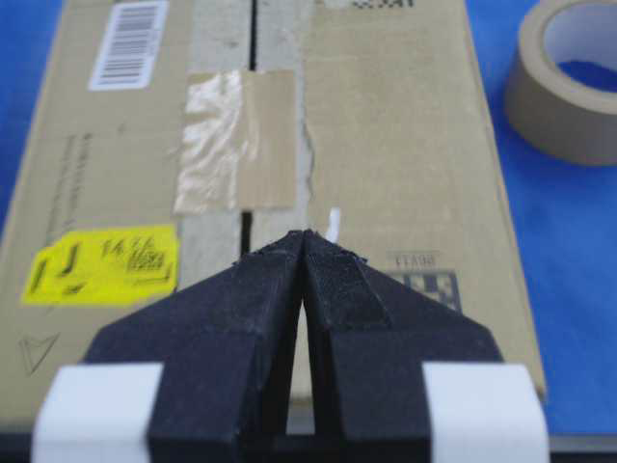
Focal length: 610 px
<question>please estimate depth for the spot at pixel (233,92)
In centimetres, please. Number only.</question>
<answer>26.6</answer>
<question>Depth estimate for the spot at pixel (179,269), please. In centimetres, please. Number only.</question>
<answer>22.2</answer>
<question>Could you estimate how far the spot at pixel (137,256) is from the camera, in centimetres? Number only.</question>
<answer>22.6</answer>
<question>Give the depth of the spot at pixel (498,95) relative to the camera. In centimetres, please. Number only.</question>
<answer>40.6</answer>
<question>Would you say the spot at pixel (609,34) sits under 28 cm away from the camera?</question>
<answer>nope</answer>
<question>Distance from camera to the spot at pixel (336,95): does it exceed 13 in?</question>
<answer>nope</answer>
